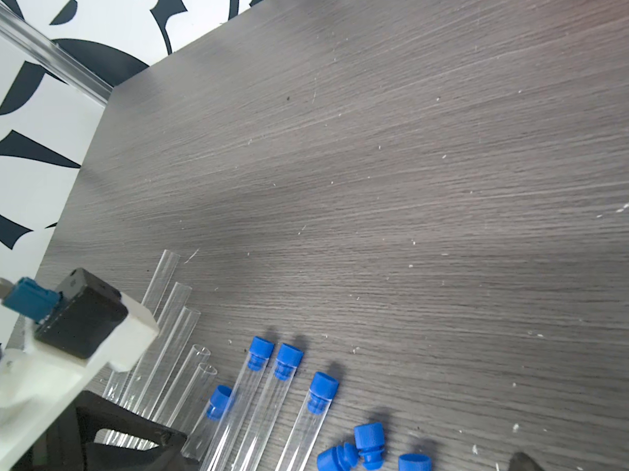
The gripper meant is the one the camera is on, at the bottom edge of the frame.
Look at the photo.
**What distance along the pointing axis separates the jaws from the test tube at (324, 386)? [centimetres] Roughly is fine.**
9 cm

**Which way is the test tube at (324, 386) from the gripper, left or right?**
Left

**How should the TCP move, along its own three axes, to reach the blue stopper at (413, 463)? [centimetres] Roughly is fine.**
Right by 3 cm, down by 6 cm, forward by 5 cm

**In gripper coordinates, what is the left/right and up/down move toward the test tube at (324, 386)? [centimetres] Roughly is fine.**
Left by 2 cm, down by 6 cm

